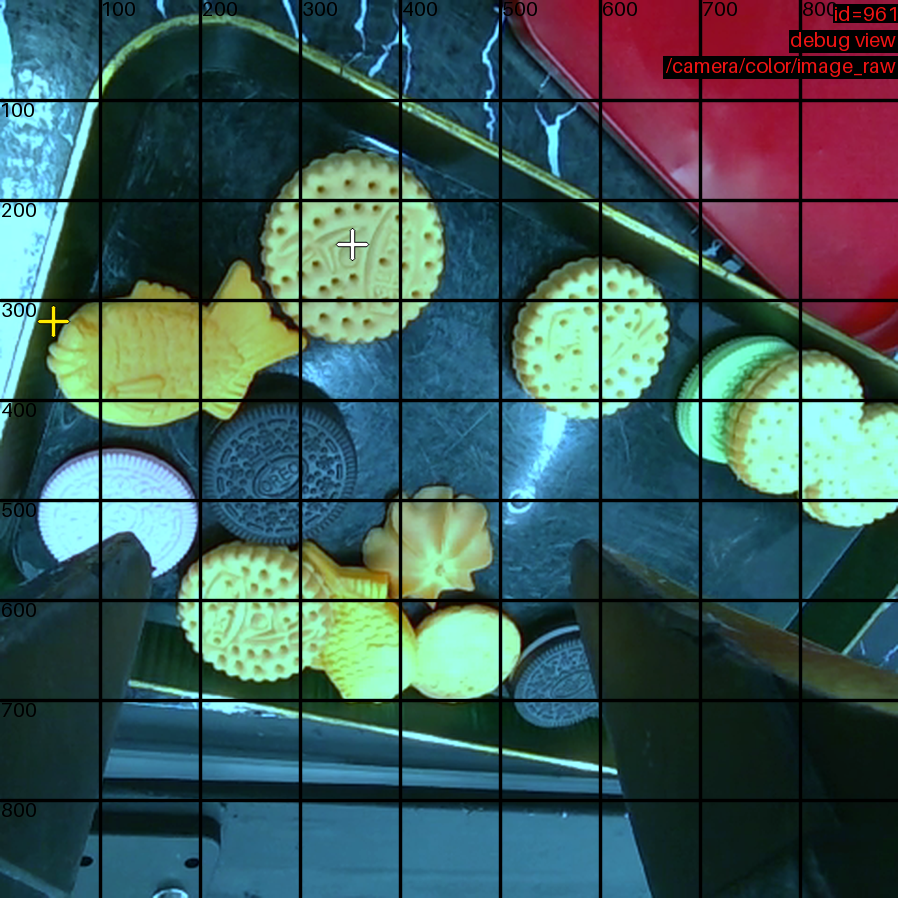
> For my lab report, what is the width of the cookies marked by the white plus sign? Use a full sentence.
Edge to edge, the cookies marked by the white plus sign spans 0.048 m.
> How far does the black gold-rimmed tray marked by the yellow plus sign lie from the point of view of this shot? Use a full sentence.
As far as I can tell, the black gold-rimmed tray marked by the yellow plus sign is 0.180 m from the camera.
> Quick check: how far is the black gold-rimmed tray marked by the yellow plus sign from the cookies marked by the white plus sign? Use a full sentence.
The 3D distance between the black gold-rimmed tray marked by the yellow plus sign and the cookies marked by the white plus sign comes to 0.077 m.
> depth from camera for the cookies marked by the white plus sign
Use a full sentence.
The depth of the cookies marked by the white plus sign is 0.187 m.
